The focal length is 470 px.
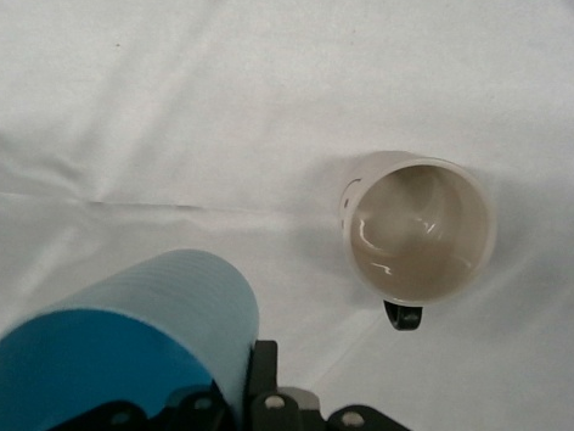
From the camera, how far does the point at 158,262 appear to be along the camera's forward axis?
0.603 ft

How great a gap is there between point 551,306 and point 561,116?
15.5cm

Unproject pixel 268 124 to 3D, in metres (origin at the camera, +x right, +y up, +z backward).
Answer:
(-0.015, 0.070, -0.361)

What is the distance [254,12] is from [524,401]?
39.3cm

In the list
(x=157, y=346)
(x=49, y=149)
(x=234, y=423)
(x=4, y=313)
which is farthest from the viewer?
(x=4, y=313)

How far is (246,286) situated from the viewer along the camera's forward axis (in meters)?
0.210

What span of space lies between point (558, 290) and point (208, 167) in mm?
303

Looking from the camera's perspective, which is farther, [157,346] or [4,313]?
[4,313]

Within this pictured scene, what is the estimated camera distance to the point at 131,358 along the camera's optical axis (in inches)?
7.81

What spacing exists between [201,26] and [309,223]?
0.562 feet

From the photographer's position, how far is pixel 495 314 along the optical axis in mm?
396

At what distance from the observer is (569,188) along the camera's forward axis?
1.217ft

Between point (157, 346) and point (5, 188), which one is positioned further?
point (5, 188)

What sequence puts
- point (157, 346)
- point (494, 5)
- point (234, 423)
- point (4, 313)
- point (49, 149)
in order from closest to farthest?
point (234, 423) → point (157, 346) → point (494, 5) → point (49, 149) → point (4, 313)

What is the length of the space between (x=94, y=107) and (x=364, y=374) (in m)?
0.312

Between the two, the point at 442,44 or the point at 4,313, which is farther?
the point at 4,313

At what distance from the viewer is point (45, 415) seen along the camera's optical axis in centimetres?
16.2

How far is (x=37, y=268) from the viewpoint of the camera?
387 mm

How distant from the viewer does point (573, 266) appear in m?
0.386

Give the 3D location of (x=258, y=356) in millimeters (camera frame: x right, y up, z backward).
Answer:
(-9, -44, -149)

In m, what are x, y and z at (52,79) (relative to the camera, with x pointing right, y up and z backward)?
(-0.179, 0.104, -0.353)

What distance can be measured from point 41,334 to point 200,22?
0.847 ft

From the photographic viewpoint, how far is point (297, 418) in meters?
0.114
